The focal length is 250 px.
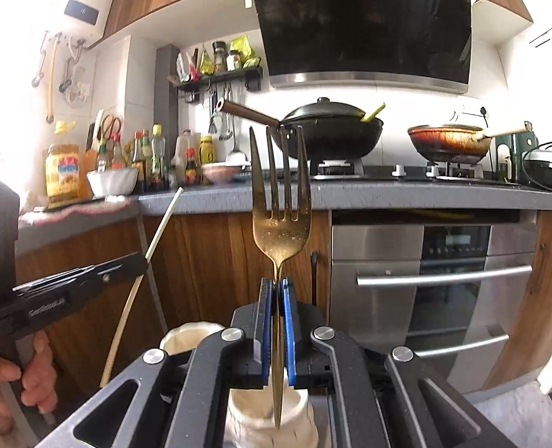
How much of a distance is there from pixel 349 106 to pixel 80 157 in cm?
98.4

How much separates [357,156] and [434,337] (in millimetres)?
557

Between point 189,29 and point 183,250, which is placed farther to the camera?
point 189,29

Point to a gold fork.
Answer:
(281,219)

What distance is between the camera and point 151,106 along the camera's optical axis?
991 millimetres

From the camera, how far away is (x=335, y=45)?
77.0 cm

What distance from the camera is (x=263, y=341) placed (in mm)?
80

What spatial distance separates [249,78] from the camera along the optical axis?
3.115 ft

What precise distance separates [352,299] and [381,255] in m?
0.12

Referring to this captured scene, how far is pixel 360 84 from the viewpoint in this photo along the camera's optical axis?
90.9 centimetres

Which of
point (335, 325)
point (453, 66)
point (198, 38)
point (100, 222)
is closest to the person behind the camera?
point (100, 222)

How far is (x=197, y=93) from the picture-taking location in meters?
1.03

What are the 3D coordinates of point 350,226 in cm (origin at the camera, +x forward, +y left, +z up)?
(49.1, -15.0, -0.6)

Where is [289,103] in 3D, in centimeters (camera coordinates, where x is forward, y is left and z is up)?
(98.9, -5.8, 52.3)

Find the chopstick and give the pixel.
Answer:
(165, 219)

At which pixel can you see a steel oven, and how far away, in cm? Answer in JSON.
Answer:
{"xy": [432, 280], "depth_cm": 43.2}

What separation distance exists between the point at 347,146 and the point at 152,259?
0.62 m

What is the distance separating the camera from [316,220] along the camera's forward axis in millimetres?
501

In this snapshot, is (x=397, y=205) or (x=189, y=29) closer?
(x=397, y=205)

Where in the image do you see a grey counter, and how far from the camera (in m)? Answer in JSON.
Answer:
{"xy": [359, 194], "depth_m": 0.444}

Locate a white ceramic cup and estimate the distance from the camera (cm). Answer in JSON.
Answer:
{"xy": [270, 434], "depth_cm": 17.1}

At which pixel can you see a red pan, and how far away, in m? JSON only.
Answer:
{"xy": [446, 142], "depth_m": 0.586}

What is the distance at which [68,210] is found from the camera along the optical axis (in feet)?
1.13
